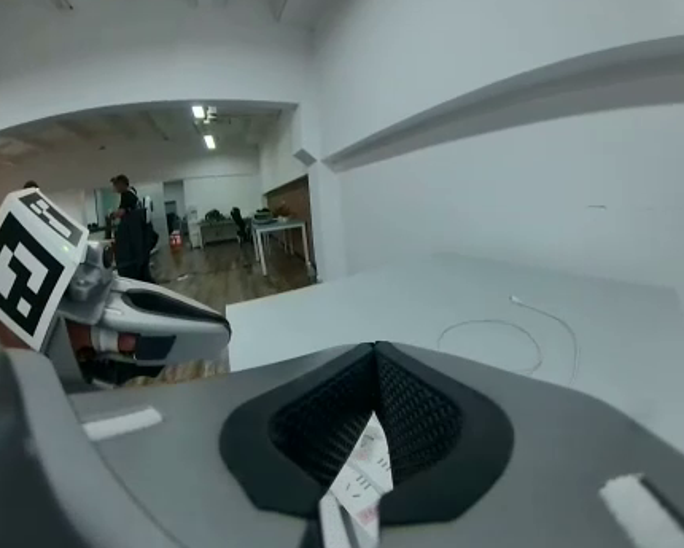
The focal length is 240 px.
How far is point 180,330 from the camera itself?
0.170 meters

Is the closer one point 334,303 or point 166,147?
point 334,303

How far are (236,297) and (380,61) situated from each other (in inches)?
126.46

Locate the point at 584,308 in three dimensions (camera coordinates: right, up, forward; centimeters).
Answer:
(59.7, -12.0, 42.8)

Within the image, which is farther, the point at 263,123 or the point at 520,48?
the point at 263,123

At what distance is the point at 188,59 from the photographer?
174.9 centimetres

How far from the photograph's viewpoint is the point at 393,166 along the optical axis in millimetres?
1628

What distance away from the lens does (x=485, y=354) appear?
0.409 meters

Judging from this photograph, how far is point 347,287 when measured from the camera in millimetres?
874

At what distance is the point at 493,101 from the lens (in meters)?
0.777

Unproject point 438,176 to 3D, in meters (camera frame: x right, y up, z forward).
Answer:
(0.564, 0.572, 1.254)

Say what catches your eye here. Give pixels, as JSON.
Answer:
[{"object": "charger", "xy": [336, 529]}]

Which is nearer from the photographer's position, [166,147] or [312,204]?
[312,204]

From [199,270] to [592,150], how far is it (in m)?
5.654

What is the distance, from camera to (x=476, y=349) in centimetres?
42.9

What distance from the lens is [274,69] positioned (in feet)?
6.960

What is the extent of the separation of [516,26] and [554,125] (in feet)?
1.411

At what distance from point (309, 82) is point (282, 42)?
2.029 ft
